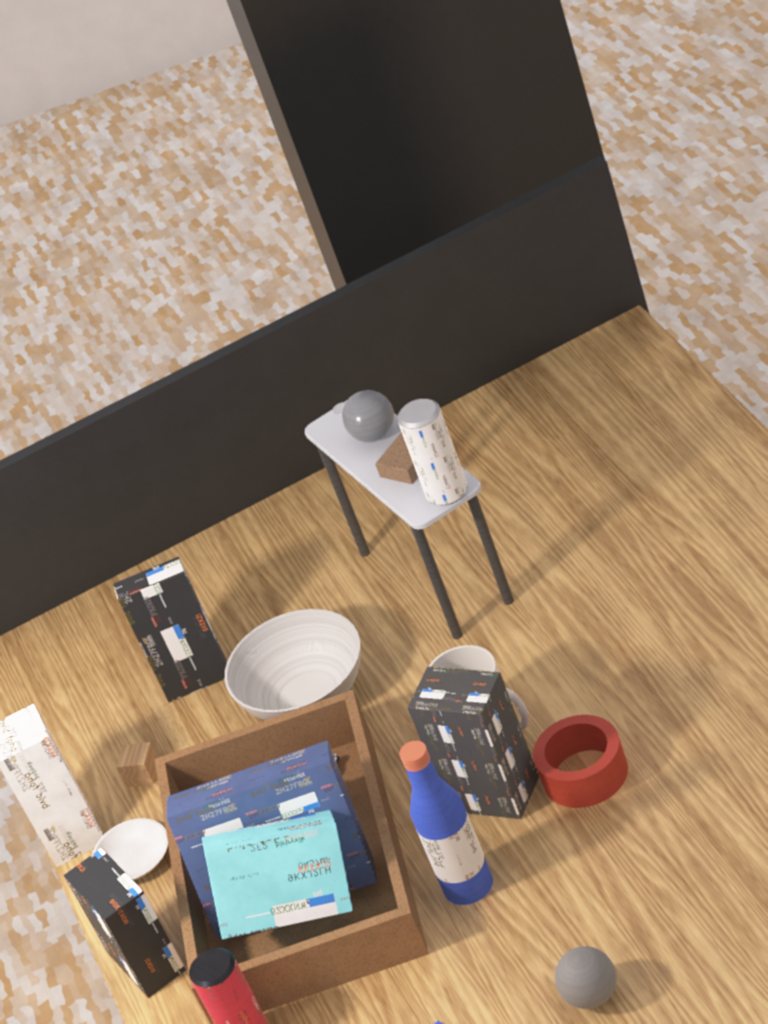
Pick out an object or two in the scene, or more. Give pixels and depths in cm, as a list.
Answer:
- ball (585, 977): 269.4 cm
- box (475, 739): 289.3 cm

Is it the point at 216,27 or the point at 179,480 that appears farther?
the point at 216,27

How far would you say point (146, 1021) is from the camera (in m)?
2.906

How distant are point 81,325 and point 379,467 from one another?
2.209 m

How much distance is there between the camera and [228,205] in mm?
5436

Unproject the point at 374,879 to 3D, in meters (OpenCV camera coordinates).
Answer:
(-0.011, 0.426, 2.930)

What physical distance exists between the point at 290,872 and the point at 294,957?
94mm

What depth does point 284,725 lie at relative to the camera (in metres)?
3.107

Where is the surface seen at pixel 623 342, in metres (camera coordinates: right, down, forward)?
(0.341, -0.241, 3.593)

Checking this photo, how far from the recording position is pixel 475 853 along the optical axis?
9.391 ft

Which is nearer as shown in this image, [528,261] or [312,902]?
[312,902]

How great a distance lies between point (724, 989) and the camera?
2.704 metres

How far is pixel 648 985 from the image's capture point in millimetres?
2737

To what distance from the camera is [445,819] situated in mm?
2809

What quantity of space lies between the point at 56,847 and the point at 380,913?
44.8 cm

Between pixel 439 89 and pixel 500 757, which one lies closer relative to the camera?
pixel 500 757

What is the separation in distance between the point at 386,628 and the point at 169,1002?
610mm

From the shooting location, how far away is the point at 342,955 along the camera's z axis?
2.834 metres
